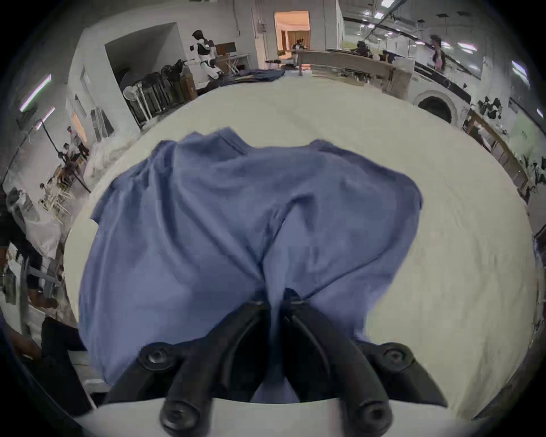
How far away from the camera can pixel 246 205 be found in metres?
0.177

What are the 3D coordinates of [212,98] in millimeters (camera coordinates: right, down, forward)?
(-204, -406, 425)

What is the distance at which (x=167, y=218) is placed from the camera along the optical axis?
0.584 ft

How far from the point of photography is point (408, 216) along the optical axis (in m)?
0.159

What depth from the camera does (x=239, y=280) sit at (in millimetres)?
147

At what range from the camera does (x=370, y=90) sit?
481mm

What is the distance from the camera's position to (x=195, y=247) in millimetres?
163

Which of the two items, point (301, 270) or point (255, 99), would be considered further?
point (255, 99)

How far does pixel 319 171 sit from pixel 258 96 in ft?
1.178

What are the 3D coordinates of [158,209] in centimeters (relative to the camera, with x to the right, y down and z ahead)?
(-15.0, -1.2, 17.9)

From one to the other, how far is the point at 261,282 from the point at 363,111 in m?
0.431

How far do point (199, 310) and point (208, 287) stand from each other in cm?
2.7

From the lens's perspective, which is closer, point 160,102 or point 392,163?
point 392,163

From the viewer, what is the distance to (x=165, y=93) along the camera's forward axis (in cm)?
269.8

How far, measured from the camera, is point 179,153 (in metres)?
0.211

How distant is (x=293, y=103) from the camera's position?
321mm

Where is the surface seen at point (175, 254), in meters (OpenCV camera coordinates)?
(-0.110, 0.040, 0.160)

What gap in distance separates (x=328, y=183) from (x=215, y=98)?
0.500m

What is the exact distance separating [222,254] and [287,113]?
29.4cm

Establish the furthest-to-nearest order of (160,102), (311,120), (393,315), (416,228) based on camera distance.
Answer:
(160,102)
(311,120)
(416,228)
(393,315)

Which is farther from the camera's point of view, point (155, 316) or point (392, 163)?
point (392, 163)

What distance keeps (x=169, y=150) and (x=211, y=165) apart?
113 millimetres

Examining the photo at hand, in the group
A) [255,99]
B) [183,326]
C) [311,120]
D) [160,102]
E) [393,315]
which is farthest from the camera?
[160,102]
